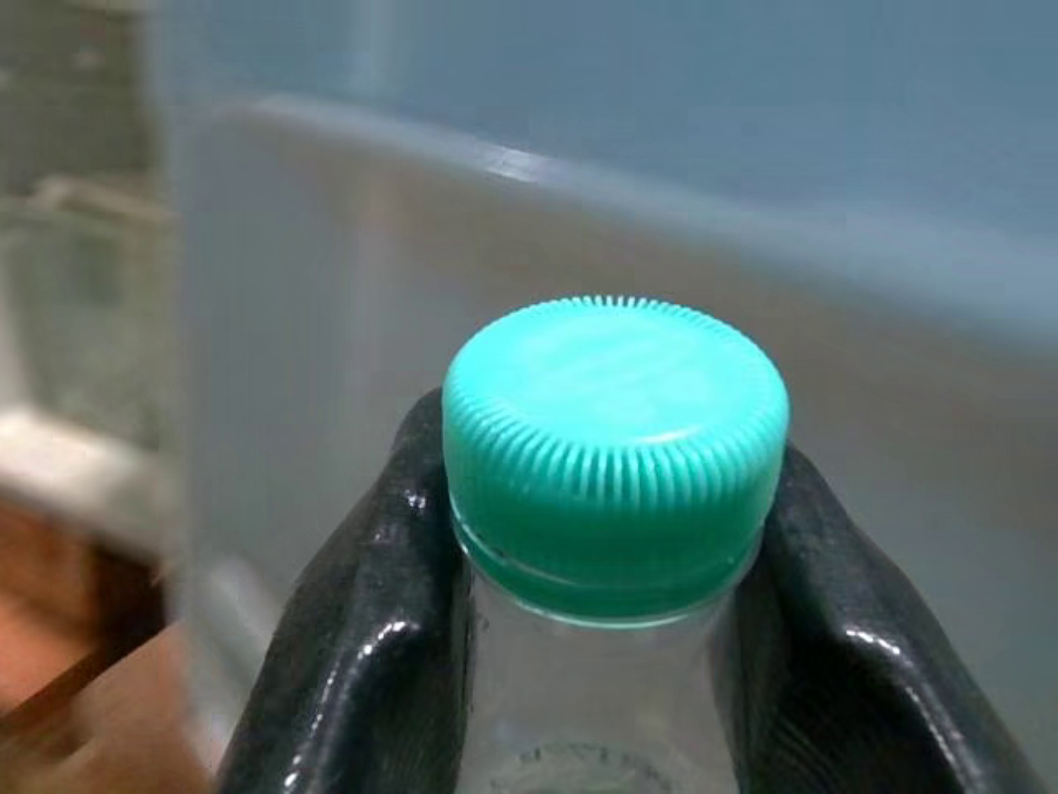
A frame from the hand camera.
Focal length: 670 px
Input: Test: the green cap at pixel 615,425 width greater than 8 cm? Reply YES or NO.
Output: NO.
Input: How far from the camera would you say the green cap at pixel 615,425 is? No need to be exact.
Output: 6 cm.
